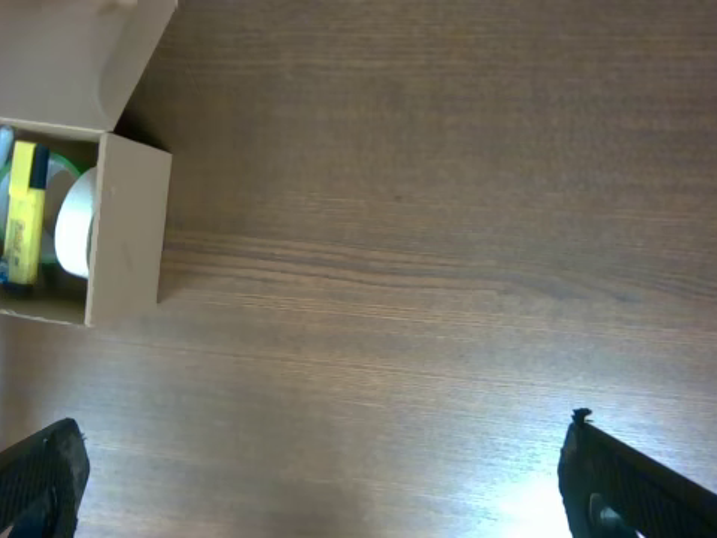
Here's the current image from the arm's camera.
- How far is the point at x=402, y=78 from where the picture was taken? I need it in centimetres. No need to be exact.
- About 39 centimetres
- Compute the norm of the vector from the point at x=699, y=281 to the point at x=303, y=244. I need it in centimetres. No need to be exact.
- About 31 centimetres
- From the camera, how far is the point at x=699, y=281? I need it in centimetres. No need to be exact.
- About 39 centimetres
- What is the distance between the camera and the point at x=387, y=368? I need it in centimetres. No need to be exact.
- About 41 centimetres
